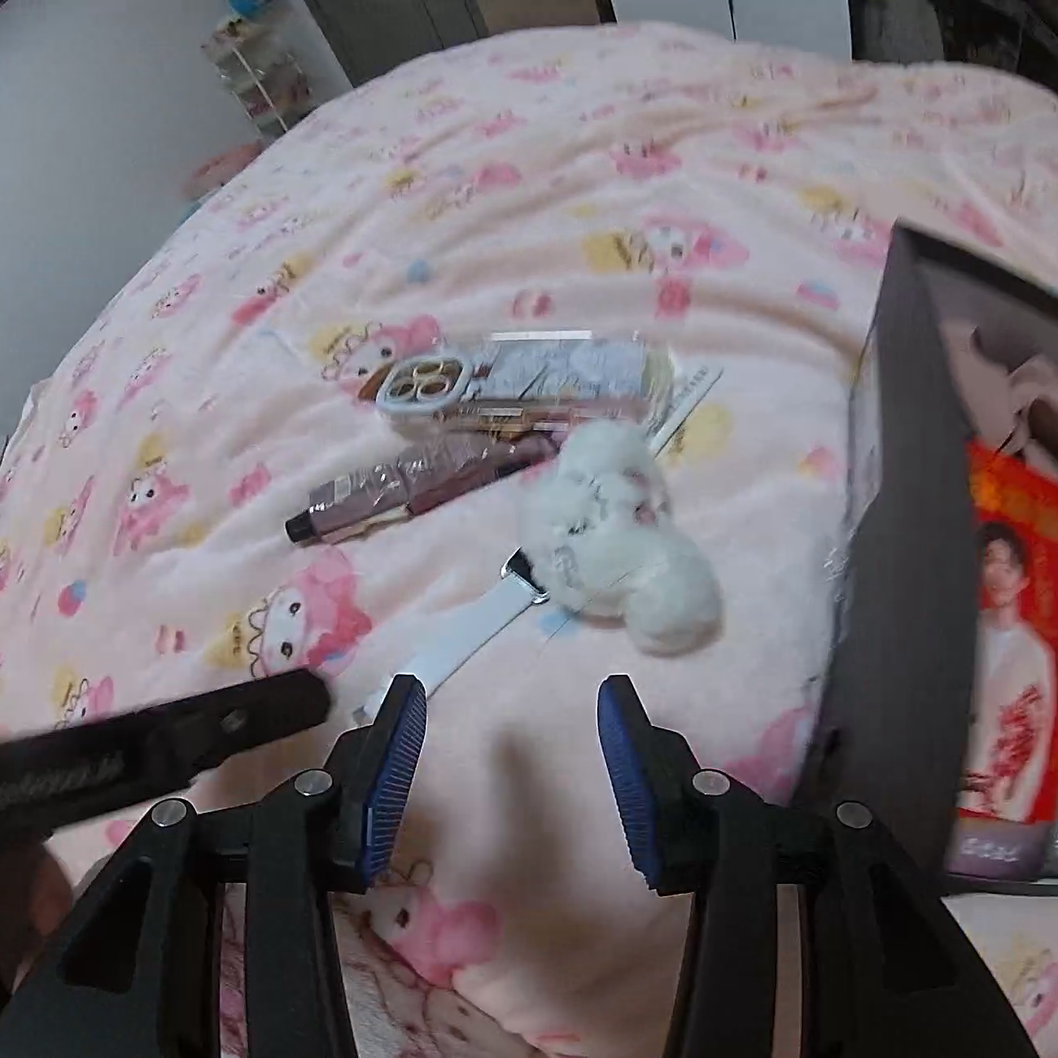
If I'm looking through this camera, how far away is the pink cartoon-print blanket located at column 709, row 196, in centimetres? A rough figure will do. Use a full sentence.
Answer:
From the lens, the pink cartoon-print blanket located at column 709, row 196 is about 28 centimetres away.
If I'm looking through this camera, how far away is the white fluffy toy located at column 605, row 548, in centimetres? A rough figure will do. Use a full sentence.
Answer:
From the lens, the white fluffy toy located at column 605, row 548 is about 16 centimetres away.
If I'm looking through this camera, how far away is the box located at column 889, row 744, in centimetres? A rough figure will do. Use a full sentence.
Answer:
From the lens, the box located at column 889, row 744 is about 9 centimetres away.
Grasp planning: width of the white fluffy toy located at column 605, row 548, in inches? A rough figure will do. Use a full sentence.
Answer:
Measured across, the white fluffy toy located at column 605, row 548 comes to 2 inches.
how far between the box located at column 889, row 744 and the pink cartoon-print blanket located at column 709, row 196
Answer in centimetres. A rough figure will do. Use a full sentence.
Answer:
As the crow flies, the box located at column 889, row 744 to the pink cartoon-print blanket located at column 709, row 196 is 38 centimetres.
